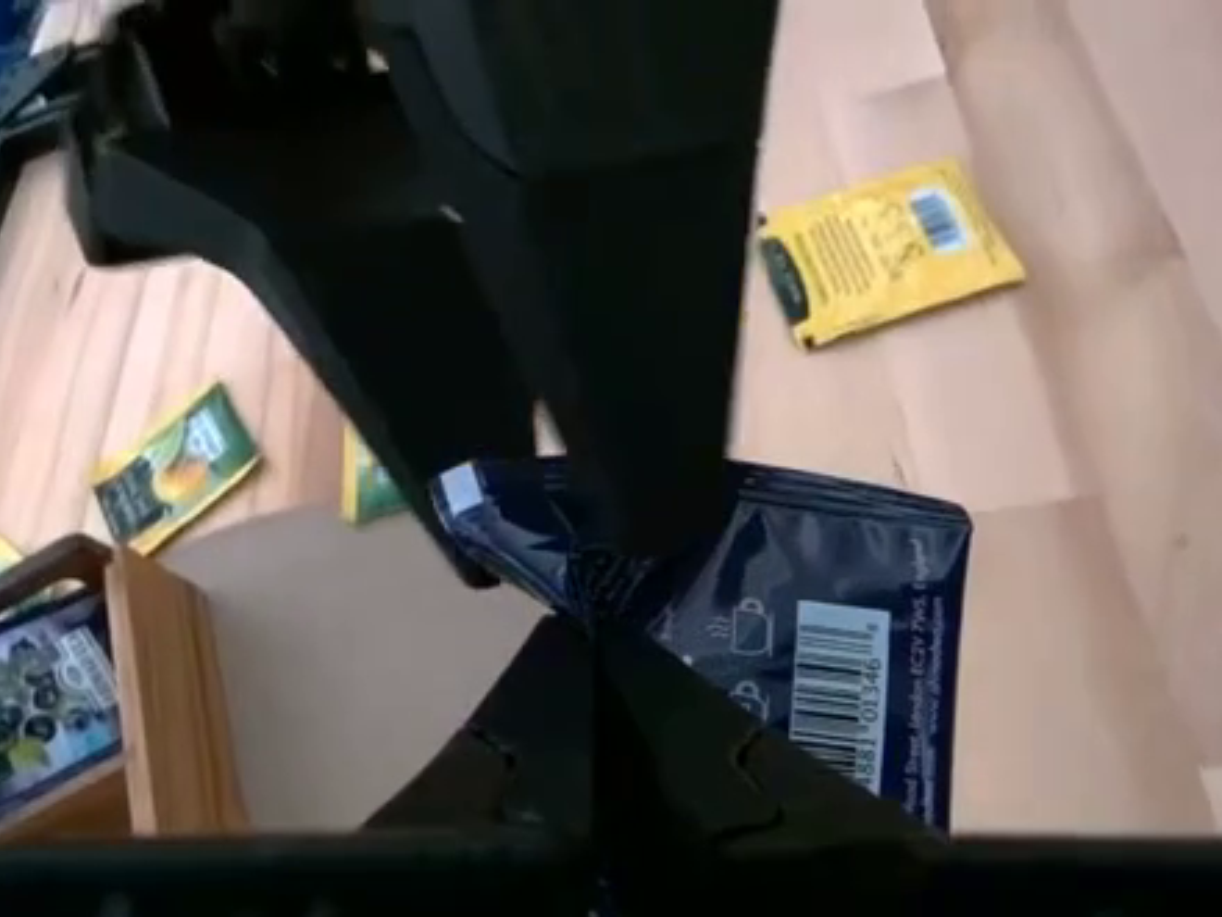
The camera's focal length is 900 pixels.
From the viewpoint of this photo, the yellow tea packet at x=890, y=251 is 32.2 cm away.
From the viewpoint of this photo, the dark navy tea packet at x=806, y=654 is 11.2 cm away.
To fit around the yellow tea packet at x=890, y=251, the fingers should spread 7.7 cm.
